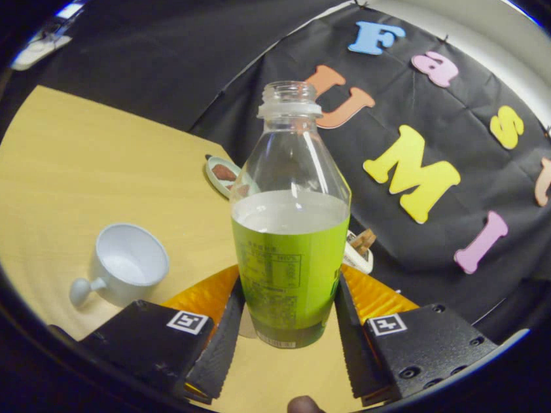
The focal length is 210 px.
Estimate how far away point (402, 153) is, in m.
0.723
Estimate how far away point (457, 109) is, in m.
0.659
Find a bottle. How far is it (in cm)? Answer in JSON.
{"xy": [289, 192], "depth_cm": 9.3}
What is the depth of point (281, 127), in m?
0.102
